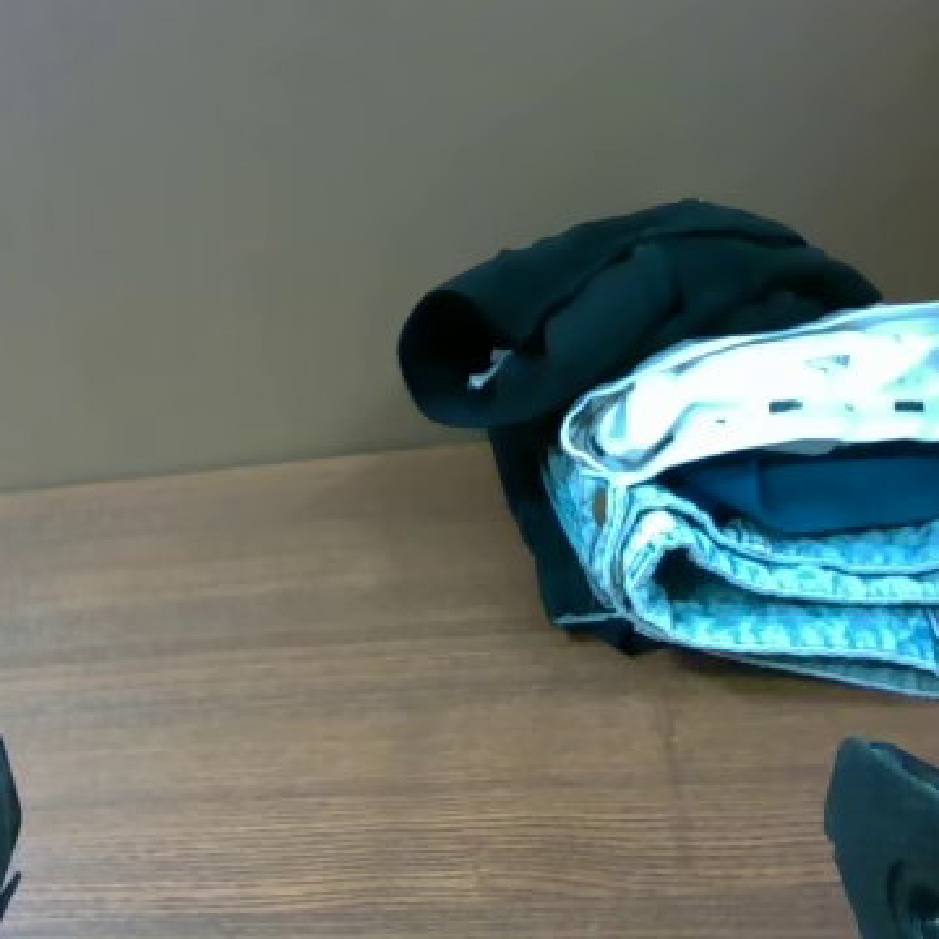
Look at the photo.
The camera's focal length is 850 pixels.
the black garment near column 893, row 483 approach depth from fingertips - 24.3 cm.
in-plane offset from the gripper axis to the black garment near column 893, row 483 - Right: 18.5 cm; down: 8.0 cm.
